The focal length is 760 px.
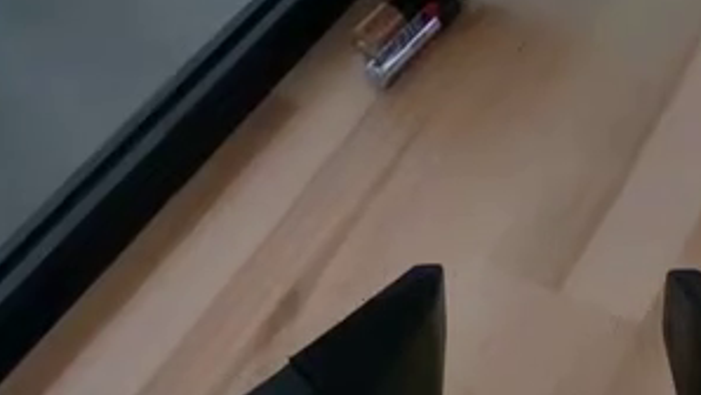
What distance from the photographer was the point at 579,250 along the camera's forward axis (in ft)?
0.651

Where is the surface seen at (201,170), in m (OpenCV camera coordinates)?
(-0.049, -0.009, 0.268)

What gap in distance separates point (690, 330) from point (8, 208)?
1714 mm

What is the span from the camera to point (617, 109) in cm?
22.2

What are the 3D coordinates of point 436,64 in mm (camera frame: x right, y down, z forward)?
(30, -46, 260)

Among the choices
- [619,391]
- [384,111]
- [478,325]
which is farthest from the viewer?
[384,111]

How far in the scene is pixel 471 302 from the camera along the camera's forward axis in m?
0.201

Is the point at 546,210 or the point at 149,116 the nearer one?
the point at 546,210

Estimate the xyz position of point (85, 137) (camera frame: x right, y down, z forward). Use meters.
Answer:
(-0.544, -0.128, 1.713)

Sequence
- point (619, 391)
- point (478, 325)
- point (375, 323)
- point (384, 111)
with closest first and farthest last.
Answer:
point (375, 323), point (619, 391), point (478, 325), point (384, 111)

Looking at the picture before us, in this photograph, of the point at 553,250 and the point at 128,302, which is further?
the point at 128,302

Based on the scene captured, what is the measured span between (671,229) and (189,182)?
15.6 centimetres

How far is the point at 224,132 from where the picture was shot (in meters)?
0.271

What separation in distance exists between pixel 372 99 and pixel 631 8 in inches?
3.69

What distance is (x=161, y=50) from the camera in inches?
71.73

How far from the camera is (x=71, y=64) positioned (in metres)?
1.902

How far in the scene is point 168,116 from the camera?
259 millimetres

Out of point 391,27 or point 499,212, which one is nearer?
point 499,212

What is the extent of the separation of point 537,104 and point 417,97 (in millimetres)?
41

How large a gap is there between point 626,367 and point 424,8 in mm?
145

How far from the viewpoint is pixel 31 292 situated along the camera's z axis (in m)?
0.239

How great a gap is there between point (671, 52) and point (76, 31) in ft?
6.385

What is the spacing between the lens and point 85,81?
1.842 m
